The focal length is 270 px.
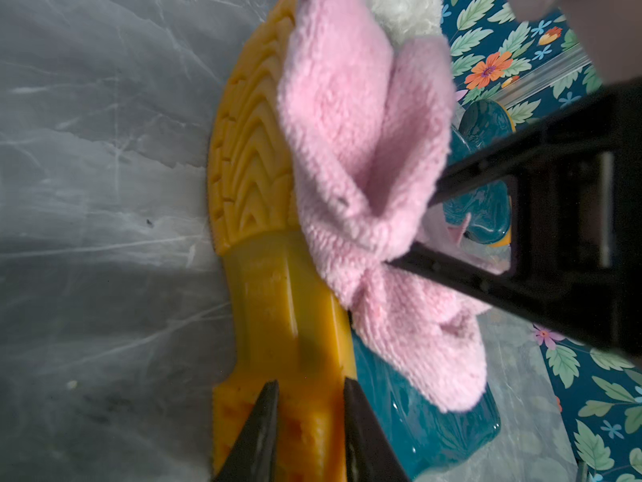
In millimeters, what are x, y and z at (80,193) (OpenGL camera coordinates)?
(-86, 16, -95)

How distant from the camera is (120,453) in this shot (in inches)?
3.39

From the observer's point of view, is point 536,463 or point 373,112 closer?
point 373,112

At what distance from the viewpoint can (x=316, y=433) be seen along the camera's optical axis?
75 millimetres

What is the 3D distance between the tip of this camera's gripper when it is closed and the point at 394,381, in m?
0.033

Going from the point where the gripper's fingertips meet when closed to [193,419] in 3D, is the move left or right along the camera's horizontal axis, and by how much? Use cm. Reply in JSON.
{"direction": "left", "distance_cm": 4.7}

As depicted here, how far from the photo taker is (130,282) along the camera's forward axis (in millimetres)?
99

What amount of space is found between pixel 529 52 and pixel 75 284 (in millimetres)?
711

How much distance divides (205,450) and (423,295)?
0.322 feet

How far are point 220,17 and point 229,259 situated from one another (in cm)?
14.0

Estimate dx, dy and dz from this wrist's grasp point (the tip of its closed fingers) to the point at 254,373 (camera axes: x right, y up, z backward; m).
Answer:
(-0.023, 0.005, -0.002)

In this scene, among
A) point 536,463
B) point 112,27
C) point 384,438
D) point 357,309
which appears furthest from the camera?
point 536,463

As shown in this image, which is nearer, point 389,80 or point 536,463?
point 389,80

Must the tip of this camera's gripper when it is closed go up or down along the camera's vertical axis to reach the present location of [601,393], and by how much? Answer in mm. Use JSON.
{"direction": "down", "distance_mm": 191}

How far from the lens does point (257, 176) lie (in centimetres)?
9.8

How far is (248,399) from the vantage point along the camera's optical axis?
3.53 inches

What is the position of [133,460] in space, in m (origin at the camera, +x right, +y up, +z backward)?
(-0.062, -0.068, -0.088)

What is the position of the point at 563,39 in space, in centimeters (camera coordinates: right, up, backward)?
(42.6, 33.2, -47.7)

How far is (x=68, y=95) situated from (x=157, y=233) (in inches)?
2.24

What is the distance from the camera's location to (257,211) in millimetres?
98

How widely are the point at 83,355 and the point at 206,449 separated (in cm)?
5.4

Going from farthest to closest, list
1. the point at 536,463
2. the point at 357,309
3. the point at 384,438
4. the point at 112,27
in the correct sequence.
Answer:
the point at 536,463
the point at 112,27
the point at 357,309
the point at 384,438

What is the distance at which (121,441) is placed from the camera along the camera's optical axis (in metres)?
0.087

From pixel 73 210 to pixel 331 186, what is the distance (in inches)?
3.65

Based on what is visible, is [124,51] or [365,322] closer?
[365,322]

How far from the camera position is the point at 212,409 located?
0.344ft

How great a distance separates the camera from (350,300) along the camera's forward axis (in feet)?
0.287
